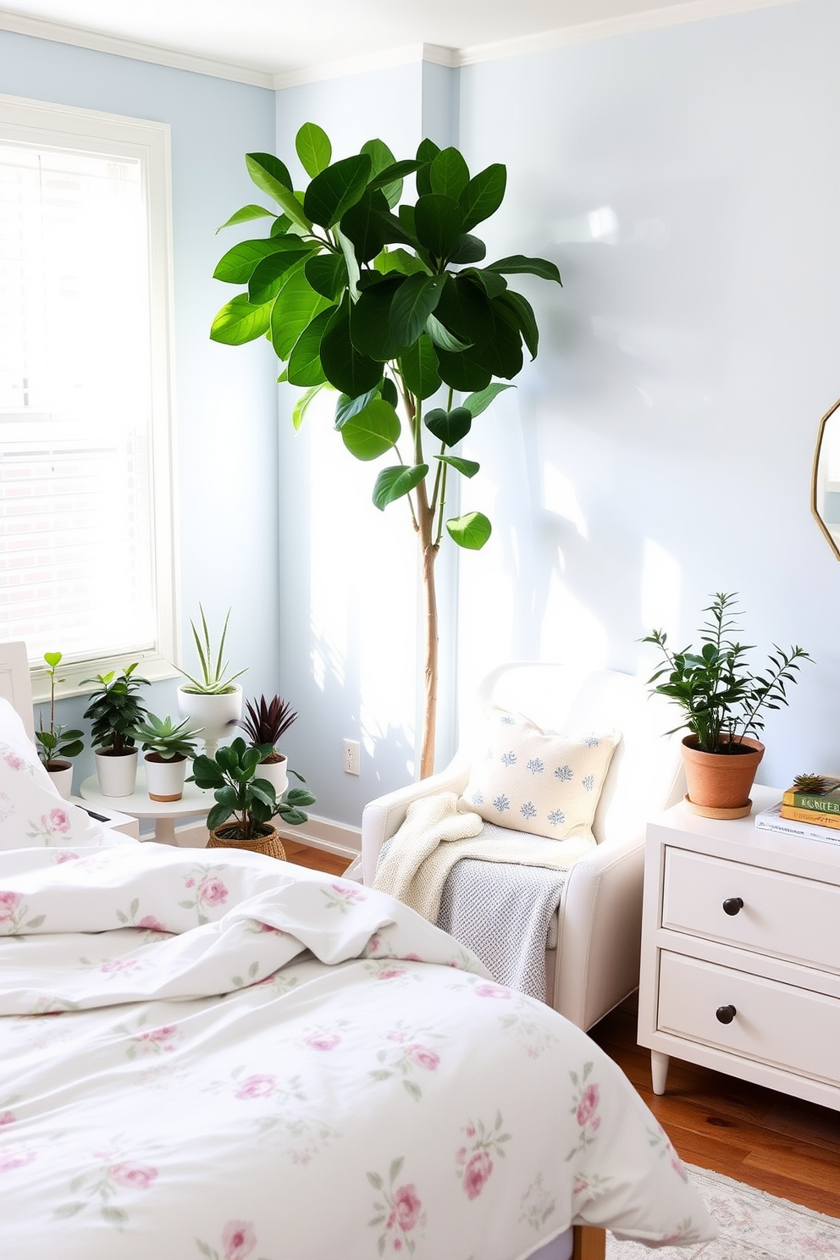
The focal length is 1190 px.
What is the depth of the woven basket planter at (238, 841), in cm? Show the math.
Endpoints: (209, 835), (284, 847)
Physical span ≈ 21.5 cm
Apparent span = √((284 − 209)² + (847 − 835)²) = 76 px
Depth = focal length × physical span ÷ apparent span = 1190 × 21.5 ÷ 76 = 336.6 cm
